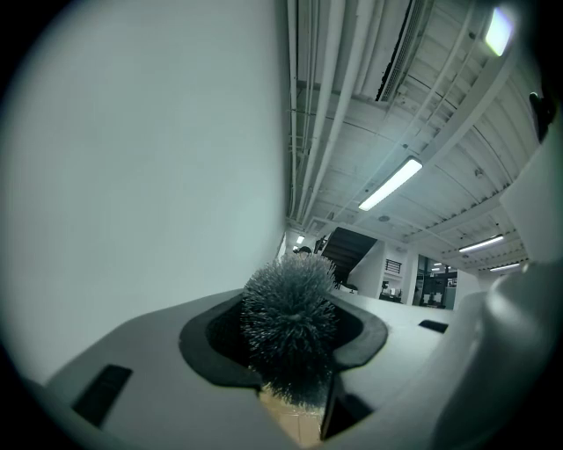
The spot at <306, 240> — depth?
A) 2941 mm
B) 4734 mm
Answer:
B
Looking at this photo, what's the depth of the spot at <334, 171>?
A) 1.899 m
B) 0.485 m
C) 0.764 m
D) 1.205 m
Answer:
A
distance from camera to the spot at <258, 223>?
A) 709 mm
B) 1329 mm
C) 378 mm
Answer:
B
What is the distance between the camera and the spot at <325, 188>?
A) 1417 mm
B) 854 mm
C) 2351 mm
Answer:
C
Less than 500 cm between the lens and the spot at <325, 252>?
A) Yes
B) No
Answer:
A
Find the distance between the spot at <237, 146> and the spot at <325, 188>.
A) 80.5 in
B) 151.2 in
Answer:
A
